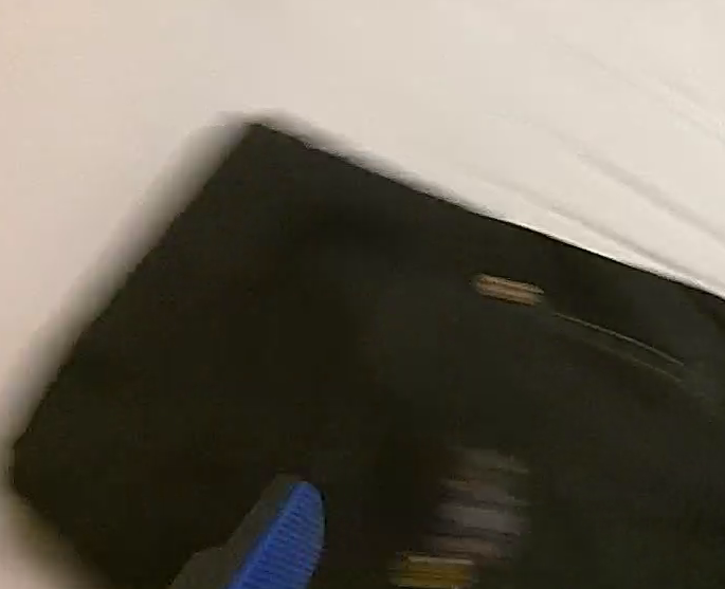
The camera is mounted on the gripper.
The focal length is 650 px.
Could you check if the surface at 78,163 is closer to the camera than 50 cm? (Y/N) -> Y
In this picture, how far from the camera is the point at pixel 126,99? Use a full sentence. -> The point at pixel 126,99 is at a depth of 31.1 cm.
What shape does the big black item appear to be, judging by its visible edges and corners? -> Roughly rectangular
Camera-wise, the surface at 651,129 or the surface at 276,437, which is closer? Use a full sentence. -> Of the two, the surface at 651,129 and the surface at 276,437, the one nearest the camera is the surface at 276,437.
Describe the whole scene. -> A large black item with straight edges lies against a pale, whitish surface with faint streaks or creases. Smeared tan, greyish and yellowish patches show against the black, and a blue-tipped gripper finger reaches in from the bottom edge.
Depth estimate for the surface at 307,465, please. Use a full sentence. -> Looking through the camera, the surface at 307,465 is about 19.1 cm away.
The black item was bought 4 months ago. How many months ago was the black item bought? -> The black item was bought 4 months ago.
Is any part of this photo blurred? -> Yes, much of it is.
